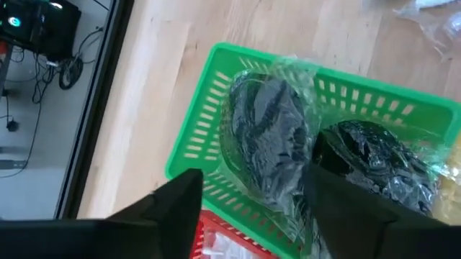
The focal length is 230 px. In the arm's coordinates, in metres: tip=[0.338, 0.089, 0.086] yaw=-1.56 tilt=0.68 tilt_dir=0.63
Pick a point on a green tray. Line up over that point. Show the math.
Green tray: at (209, 129)
Spot straight below the gripper: (268, 173)
Error right in the picture: about -0.063 m
Error up in the picture: about 0.037 m
Picture right, in the arm's axes = (cos(yaw), sin(yaw)) = (cos(-1.56), sin(-1.56)) = (0.011, -1.000)
Picture up, in the arm's axes = (-sin(yaw), cos(yaw)) = (1.000, 0.011)
Move = error right * picture right + error up * picture up = -0.063 * (0.011, -1.000) + 0.037 * (1.000, 0.011) = (0.036, 0.063) m
New position = tip + move = (0.338, 0.089) + (0.036, 0.063) = (0.374, 0.152) m
Length of the move = sqrt(0.036^2 + 0.063^2) = 0.073 m
Lined up before the move (within 0.02 m)? 0.073 >= 0.02, so no
